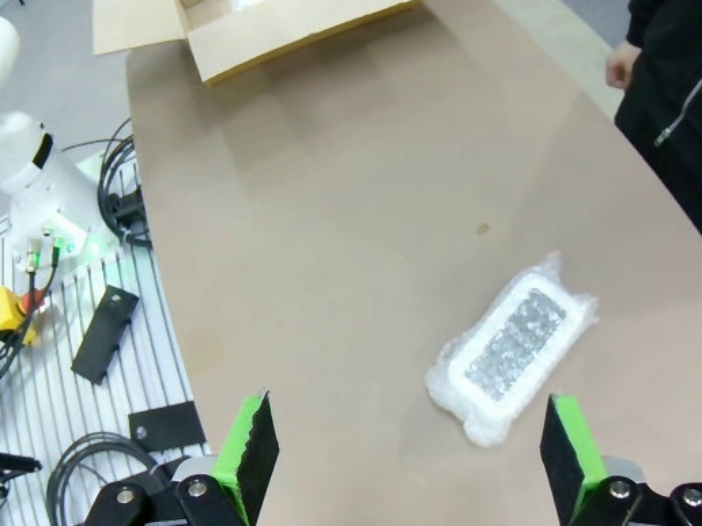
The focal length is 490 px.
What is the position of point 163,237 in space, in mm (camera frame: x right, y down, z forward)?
(-232, -32, 578)

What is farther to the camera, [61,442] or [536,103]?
[61,442]

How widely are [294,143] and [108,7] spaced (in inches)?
14.81

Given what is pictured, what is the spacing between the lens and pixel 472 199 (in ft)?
1.77

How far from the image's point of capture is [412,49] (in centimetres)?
66.2

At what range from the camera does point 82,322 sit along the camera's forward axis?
71.1 centimetres

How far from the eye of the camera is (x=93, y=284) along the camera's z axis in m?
0.74

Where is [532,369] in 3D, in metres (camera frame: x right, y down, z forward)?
(0.158, 0.093, 0.402)

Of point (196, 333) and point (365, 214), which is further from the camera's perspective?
point (365, 214)

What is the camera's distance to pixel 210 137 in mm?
637

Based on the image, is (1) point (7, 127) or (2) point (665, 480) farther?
(1) point (7, 127)

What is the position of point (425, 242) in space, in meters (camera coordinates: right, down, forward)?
(0.080, -0.022, 0.526)

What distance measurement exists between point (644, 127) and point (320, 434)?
633 millimetres

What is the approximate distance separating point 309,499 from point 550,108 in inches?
21.48

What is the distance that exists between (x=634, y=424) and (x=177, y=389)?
57.3 cm

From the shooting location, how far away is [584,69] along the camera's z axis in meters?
1.72

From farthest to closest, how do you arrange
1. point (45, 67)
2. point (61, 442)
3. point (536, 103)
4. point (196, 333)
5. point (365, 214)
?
point (45, 67) > point (61, 442) > point (536, 103) > point (365, 214) > point (196, 333)

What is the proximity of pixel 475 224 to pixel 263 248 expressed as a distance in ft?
0.78

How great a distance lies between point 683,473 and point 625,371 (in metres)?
0.13

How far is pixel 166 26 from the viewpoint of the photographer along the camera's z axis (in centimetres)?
60.7

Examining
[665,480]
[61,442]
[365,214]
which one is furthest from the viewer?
[61,442]

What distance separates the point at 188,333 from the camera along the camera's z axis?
518mm

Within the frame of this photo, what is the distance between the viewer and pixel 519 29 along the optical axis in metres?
0.66
